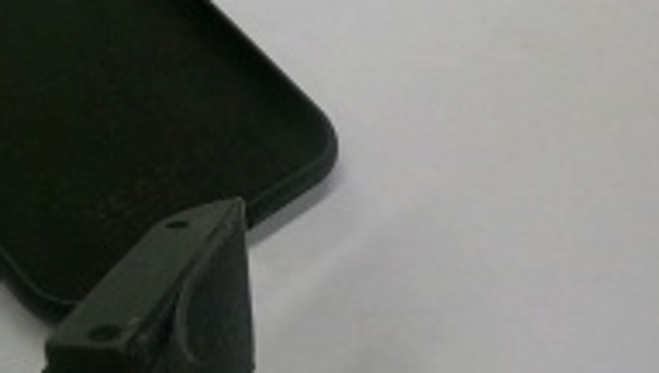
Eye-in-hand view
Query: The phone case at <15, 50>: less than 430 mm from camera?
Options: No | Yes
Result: Yes
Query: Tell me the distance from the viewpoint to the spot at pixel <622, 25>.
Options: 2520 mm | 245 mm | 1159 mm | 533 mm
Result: 245 mm
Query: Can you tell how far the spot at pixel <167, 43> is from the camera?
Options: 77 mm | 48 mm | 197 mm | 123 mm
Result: 197 mm
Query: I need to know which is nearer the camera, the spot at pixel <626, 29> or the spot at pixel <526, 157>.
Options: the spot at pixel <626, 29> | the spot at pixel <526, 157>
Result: the spot at pixel <526, 157>
